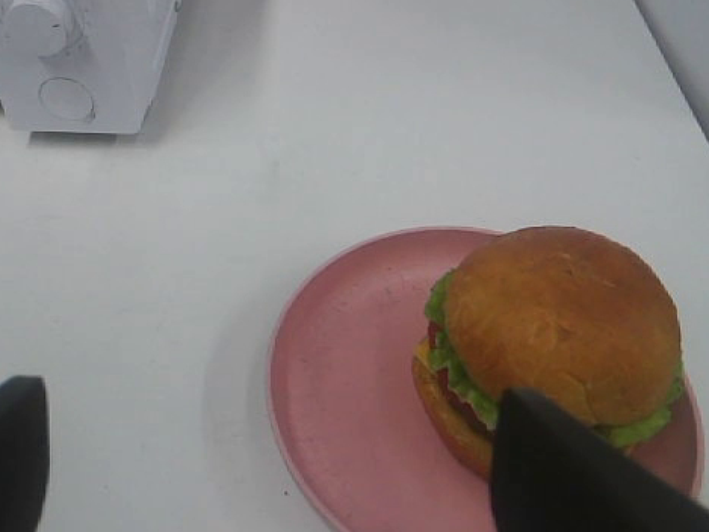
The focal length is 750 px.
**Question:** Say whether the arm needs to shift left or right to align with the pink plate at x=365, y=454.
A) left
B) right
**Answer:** B)

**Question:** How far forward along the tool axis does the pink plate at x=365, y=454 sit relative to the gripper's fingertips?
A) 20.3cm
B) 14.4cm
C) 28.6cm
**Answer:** A)

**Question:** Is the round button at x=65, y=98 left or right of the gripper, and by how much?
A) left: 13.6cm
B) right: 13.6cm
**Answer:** A)

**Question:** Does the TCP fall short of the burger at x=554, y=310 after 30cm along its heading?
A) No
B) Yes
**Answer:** A)

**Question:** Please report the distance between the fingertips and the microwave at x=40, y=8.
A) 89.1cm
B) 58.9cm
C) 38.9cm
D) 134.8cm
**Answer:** C)

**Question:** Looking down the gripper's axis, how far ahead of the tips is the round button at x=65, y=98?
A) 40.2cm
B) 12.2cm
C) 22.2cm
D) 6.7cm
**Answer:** A)

